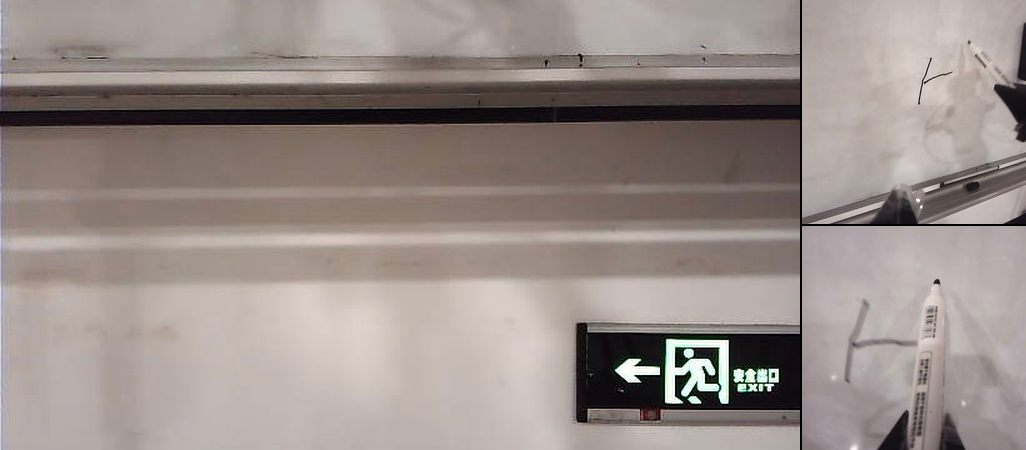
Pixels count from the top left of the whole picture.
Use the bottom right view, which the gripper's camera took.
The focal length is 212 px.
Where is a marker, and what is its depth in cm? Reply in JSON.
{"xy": [927, 366], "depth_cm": 10.0}
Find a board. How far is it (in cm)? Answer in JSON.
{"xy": [1025, 319], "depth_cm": 15.7}
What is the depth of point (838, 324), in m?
0.197
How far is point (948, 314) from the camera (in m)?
0.169
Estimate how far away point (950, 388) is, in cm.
19.0
